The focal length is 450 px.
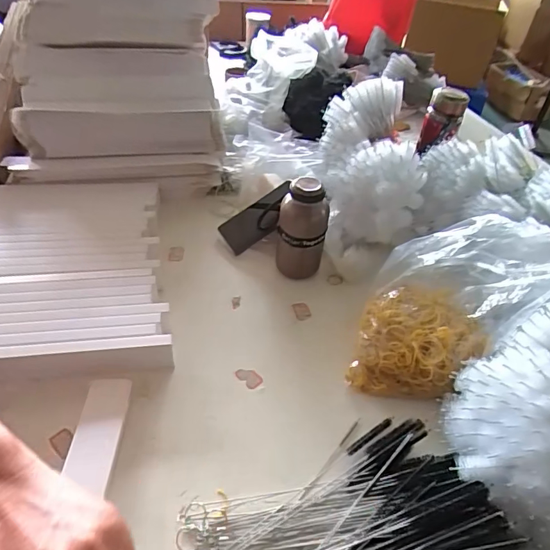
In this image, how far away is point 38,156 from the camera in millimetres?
820

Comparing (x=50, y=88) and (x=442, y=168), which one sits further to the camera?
(x=50, y=88)

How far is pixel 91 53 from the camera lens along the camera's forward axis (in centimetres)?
88.4

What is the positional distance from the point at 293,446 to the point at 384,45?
110.4cm

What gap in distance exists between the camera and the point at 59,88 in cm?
86.9

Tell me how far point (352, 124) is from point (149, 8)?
0.470 m

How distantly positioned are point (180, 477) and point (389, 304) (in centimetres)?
33.7

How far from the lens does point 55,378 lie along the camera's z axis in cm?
57.3

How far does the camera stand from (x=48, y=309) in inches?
23.93

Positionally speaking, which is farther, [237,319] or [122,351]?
[237,319]

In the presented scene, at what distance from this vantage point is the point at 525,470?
1.393 feet

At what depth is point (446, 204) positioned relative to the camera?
751 mm

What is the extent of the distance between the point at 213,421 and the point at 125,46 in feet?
2.400

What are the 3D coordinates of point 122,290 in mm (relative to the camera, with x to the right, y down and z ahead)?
(-214, 22, 640)

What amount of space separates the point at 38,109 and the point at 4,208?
185 millimetres

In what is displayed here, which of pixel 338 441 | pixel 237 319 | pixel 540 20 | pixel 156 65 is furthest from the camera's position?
pixel 540 20

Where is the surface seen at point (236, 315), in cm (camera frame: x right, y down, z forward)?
(-5.9, 6.3, 70.0)

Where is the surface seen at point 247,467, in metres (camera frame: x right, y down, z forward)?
(-0.032, 0.219, 0.516)

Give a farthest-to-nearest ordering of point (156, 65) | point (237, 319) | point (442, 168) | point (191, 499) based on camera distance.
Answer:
point (156, 65)
point (442, 168)
point (237, 319)
point (191, 499)

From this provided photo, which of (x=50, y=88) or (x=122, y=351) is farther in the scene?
(x=50, y=88)

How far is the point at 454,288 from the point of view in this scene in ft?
2.045

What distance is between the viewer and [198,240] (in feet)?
2.647

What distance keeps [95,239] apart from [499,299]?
581mm
